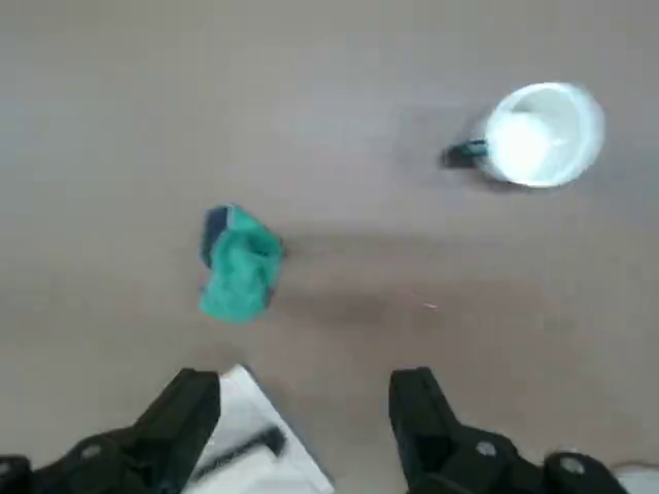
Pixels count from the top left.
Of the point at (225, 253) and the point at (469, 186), the point at (225, 253) is higher.
